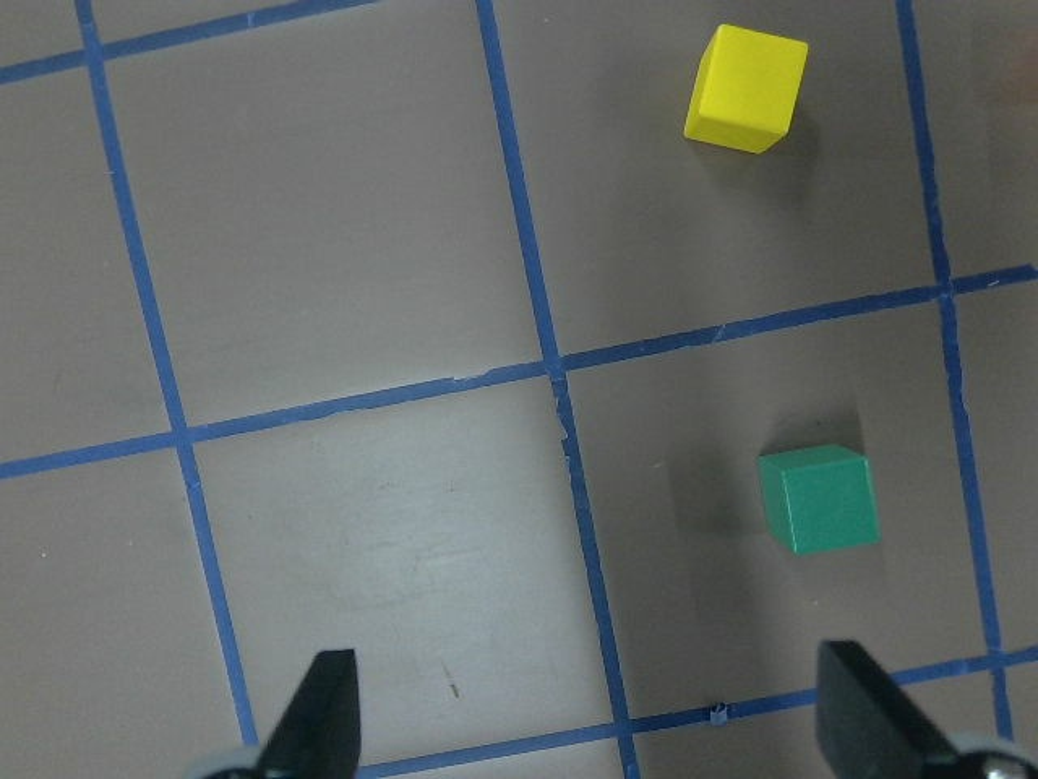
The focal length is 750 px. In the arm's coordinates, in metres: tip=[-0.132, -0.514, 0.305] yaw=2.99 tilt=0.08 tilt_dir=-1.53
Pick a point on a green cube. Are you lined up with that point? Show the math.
Green cube: pixel (818, 499)
Where the gripper would land: (555, 464)
Offset right in the image ≈ 0.146 m
Offset up in the image ≈ -0.016 m
Image right, in the arm's axes = (cos(yaw), sin(yaw)) = (cos(2.99), sin(2.99)) = (-0.989, 0.151)
Image up, in the arm's axes = (-sin(yaw), cos(yaw)) = (-0.151, -0.989)
Move = offset right * image right + offset up * image up = 0.146 * (-0.989, 0.151) + (-0.016) * (-0.151, -0.989) = (-0.142, 0.038) m
Target = tip + move = (-0.132, -0.514) + (-0.142, 0.038) = (-0.274, -0.476) m
Length of the move = sqrt((-0.142)^2 + 0.038^2) = 0.147 m
Lined up (within 0.02 m)? 0.147 >= 0.02, so no
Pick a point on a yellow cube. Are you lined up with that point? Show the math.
Yellow cube: pixel (745, 91)
Where the gripper would land: (555, 464)
Offset right in the image ≈ 0.104 m
Offset up in the image ≈ 0.205 m
Image right, in the arm's axes = (cos(yaw), sin(yaw)) = (cos(2.99), sin(2.99)) = (-0.989, 0.151)
Image up, in the arm's axes = (-sin(yaw), cos(yaw)) = (-0.151, -0.989)
Move = offset right * image right + offset up * image up = 0.104 * (-0.989, 0.151) + 0.205 * (-0.151, -0.989) = (-0.134, -0.187) m
Target = tip + move = (-0.132, -0.514) + (-0.134, -0.187) = (-0.266, -0.701) m
Length of the move = sqrt((-0.134)^2 + (-0.187)^2) = 0.230 m
Lined up (within 0.02 m)? 0.230 >= 0.02, so no
